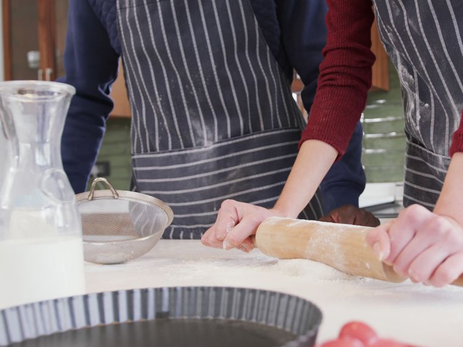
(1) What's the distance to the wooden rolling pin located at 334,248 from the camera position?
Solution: 0.97m.
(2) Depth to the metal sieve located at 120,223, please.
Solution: 1.21m.
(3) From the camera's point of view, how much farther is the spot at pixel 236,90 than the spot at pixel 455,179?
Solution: 0.60m.
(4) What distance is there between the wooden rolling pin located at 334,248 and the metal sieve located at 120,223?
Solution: 0.39m.
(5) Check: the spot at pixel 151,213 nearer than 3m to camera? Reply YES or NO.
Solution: YES.
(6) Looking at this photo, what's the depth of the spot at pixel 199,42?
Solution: 1.50m.
